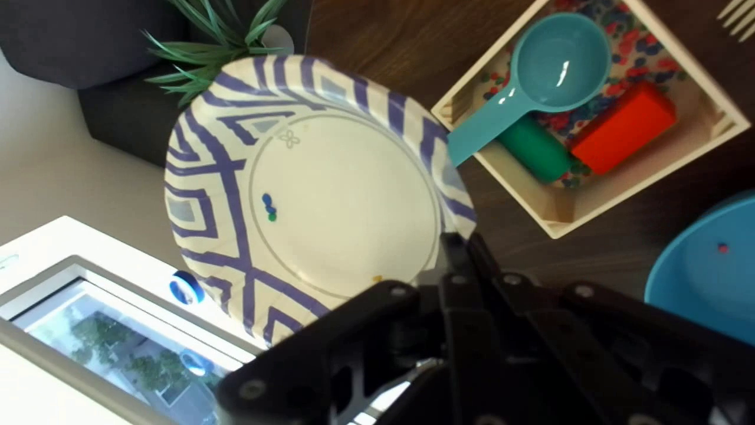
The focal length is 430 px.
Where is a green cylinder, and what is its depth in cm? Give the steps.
Position in the image: (528, 140)
Edge pixels: (523, 164), (550, 135)
Span in pixels = sqrt((550 - 523)**2 + (164 - 135)**2) = 40 px
Physical span ~ 2.9 cm
Depth = focal length * physical span / span in pixels = 430 * 2.9 / 40 = 31.2 cm
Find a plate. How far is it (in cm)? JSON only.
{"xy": [315, 192], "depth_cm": 22.2}
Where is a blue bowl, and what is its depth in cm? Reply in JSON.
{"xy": [701, 281], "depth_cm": 34.3}
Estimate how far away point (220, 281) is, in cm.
21.9
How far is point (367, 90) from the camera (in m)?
0.163
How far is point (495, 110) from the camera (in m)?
0.296
